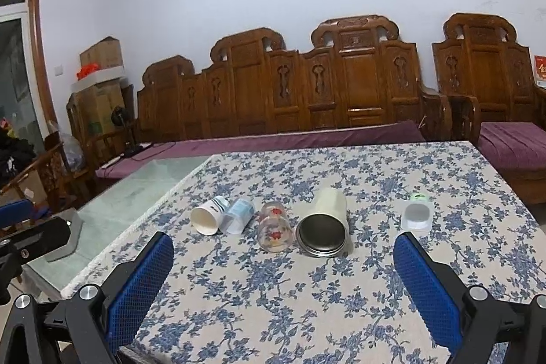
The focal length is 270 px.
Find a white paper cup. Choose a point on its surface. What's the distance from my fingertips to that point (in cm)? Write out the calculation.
Where the fingertips would meet: pixel (285, 234), depth: about 12.9 cm
White paper cup: pixel (207, 215), depth: about 56.3 cm
Forward = object depth - fingertip depth = 56.3 - 12.9 = 43.4 cm
Right of the fingertips: about -16.4 cm
Down from the fingertips: about 8.5 cm
Distance = sqrt(forward^2 + right^2 + down^2) = sqrt(43.4^2 + (-16.4)^2 + 8.5^2) = 47.2 cm
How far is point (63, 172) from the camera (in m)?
1.22
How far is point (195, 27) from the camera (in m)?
1.73
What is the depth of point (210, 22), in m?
1.68
